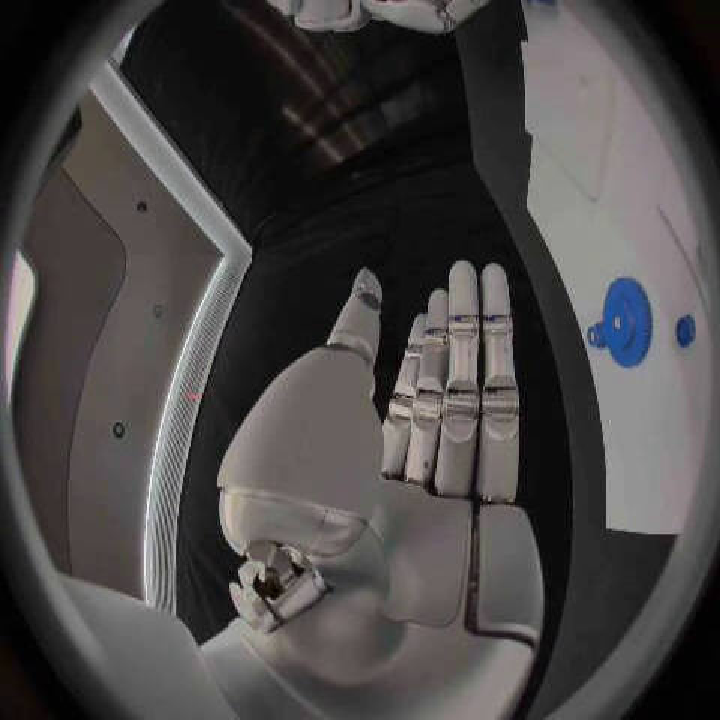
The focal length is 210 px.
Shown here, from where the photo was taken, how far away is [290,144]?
0.830 meters

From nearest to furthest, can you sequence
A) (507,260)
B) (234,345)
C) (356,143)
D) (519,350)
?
(519,350), (507,260), (356,143), (234,345)

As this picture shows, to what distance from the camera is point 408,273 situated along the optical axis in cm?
81.2

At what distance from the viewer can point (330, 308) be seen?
2.992 ft

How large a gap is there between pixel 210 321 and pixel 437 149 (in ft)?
5.444

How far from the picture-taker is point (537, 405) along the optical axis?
0.432 metres

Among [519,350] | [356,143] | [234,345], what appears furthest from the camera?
[234,345]

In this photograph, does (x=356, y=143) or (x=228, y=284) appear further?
(x=228, y=284)

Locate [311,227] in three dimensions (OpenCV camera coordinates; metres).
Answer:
(-0.354, -0.721, 1.225)

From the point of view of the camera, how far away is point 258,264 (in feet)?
4.431

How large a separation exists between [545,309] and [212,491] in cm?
140.4

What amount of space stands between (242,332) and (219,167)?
869 millimetres

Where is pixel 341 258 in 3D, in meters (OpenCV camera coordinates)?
(-0.118, -0.427, 0.999)

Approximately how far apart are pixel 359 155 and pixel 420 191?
383 mm

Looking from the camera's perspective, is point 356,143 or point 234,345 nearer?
point 356,143

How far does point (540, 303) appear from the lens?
0.951 feet

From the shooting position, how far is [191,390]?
1.015 m

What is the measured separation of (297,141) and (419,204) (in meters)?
0.719

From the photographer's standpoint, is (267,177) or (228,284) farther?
(228,284)

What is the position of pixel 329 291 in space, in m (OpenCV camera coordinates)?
(-0.168, -0.270, 0.951)

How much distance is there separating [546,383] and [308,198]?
1454 millimetres

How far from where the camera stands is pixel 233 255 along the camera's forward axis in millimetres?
1258

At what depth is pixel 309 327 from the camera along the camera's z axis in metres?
0.924
